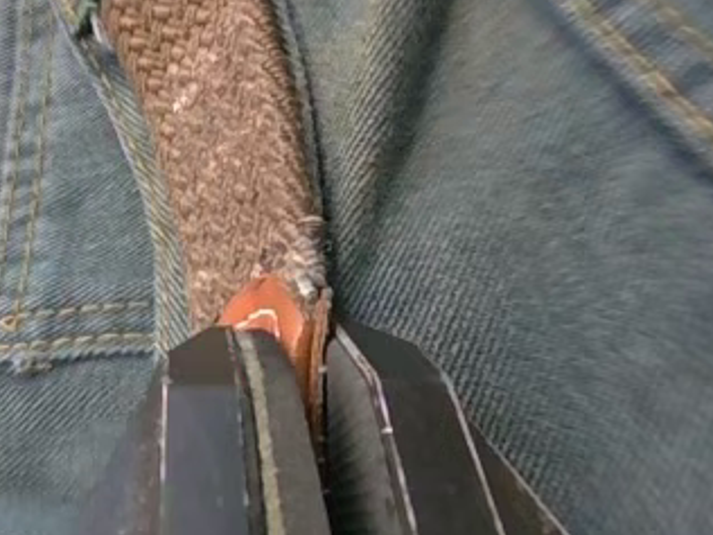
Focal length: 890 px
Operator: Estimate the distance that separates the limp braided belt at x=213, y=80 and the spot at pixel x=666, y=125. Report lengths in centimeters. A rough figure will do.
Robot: 5
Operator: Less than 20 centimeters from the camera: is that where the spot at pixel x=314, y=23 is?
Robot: Yes.
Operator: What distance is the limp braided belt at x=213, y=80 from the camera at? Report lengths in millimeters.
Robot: 113
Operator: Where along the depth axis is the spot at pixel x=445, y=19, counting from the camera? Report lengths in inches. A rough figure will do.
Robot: 5
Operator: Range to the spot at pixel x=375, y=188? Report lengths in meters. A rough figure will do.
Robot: 0.11
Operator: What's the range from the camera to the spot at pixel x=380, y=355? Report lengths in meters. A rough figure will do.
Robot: 0.08
